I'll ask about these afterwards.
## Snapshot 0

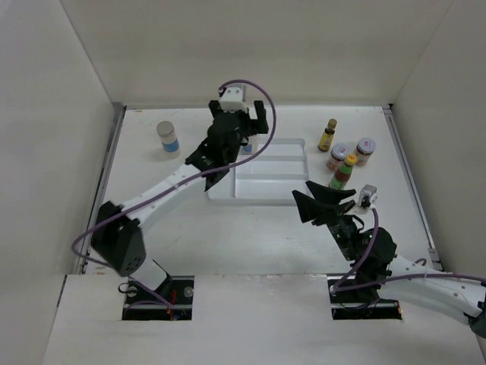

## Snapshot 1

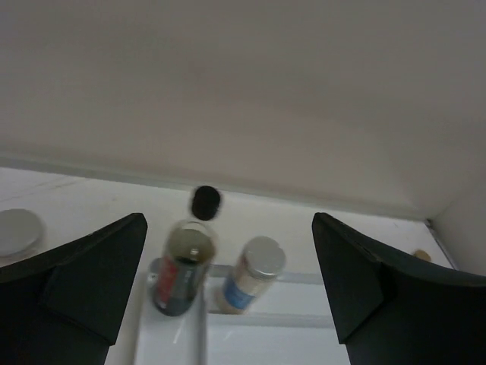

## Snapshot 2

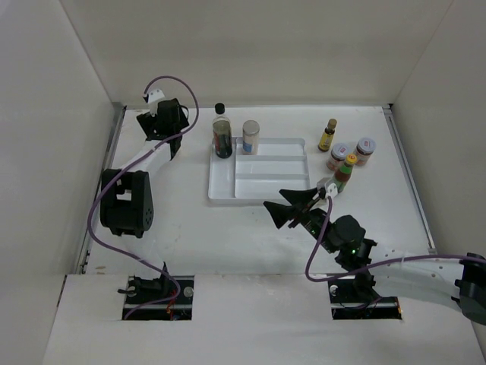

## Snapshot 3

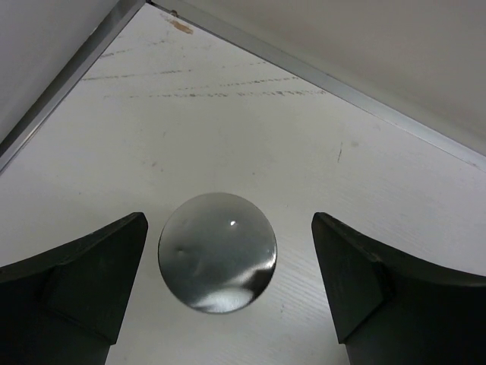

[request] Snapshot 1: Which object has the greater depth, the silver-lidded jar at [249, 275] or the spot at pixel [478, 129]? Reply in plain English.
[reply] the spot at pixel [478, 129]
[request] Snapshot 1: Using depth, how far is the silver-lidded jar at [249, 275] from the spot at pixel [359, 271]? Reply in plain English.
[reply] Straight line: 31.0 cm.
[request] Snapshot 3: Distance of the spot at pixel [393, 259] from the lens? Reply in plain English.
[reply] I'd estimate 8.4 cm.
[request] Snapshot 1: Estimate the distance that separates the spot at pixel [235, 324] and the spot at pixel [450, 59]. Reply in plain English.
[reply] They're about 55.5 cm apart.
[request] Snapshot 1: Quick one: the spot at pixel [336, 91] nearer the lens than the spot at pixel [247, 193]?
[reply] yes
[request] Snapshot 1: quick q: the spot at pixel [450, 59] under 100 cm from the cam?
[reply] yes
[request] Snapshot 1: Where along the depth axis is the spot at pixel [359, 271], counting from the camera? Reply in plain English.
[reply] Depth: 9.1 cm.
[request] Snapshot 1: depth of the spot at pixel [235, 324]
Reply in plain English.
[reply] That's 46.3 cm.
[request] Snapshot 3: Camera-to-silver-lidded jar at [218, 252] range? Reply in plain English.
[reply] 13.9 cm, roughly.
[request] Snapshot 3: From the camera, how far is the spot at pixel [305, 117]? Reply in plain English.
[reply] Somewhere near 33.5 cm.
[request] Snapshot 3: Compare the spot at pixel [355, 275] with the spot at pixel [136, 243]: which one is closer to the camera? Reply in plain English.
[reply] It looks like the spot at pixel [355, 275] is nearer.
